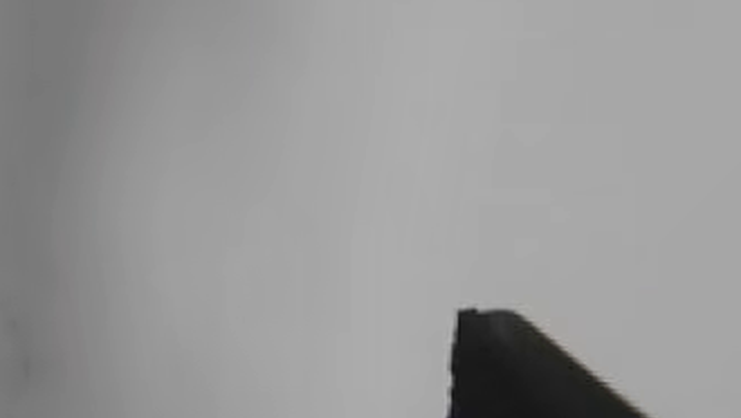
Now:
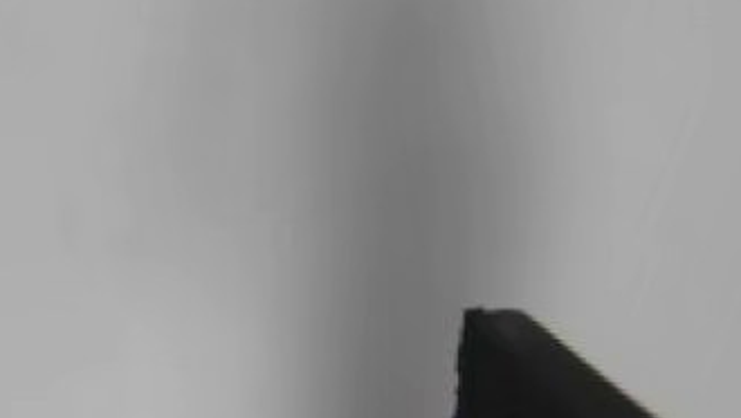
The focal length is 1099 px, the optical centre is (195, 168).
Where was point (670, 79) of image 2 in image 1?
hidden
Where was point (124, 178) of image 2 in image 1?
out of view
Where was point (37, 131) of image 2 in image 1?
out of view
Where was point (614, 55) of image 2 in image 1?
hidden
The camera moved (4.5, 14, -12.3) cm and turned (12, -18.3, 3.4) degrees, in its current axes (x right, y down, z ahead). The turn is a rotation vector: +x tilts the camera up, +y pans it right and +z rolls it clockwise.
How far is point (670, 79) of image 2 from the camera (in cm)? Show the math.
Match in image 1: hidden, so can't triangulate
Depth by eye ≈ 38.0 cm
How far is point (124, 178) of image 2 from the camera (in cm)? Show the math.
Match in image 1: out of view, so can't triangulate
Depth by eye ≈ 38.7 cm
